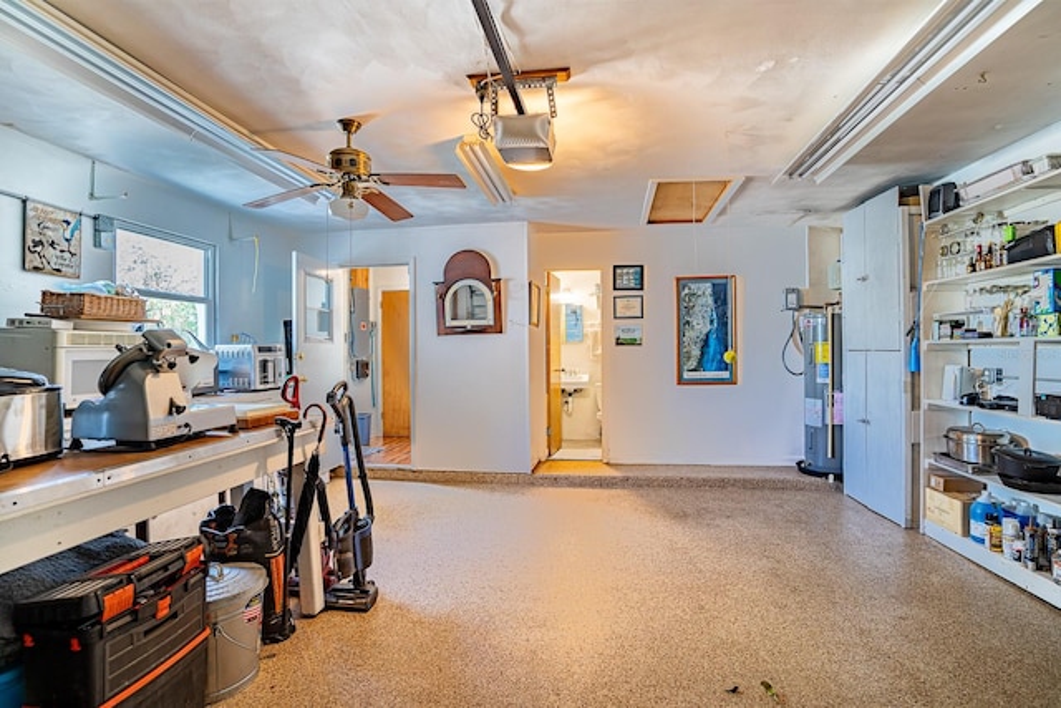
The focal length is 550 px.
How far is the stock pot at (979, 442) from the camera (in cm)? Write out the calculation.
Edge pixels: (948, 427), (1003, 443)
Physical span ≈ 33.8 cm
Span in the image = √((1003 - 948)² + (443 - 427)²) = 57 px
Depth = focal length × physical span / span in the image = 550 × 33.8 / 57 = 326.1 cm
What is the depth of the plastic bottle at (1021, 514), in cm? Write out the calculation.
Edge pixels: (999, 515), (1037, 515)
Physical span ≈ 20.8 cm
Span in the image = 1037 - 999 = 38 px
Depth = focal length × physical span / span in the image = 550 × 20.8 / 38 = 301.1 cm
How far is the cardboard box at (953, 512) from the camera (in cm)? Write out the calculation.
Edge pixels: (923, 508), (969, 515)
Physical span ≈ 28.6 cm
Span in the image = √((969 - 923)² + (515 - 508)²) = 47 px
Depth = focal length × physical span / span in the image = 550 × 28.6 / 47 = 334.7 cm
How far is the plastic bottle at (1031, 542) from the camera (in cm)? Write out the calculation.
Edge pixels: (1033, 519), (1029, 569)
Physical span ≈ 25.6 cm
Span in the image = √((1033 - 1029)² + (569 - 519)²) = 50 px
Depth = focal length × physical span / span in the image = 550 × 25.6 / 50 = 281.6 cm
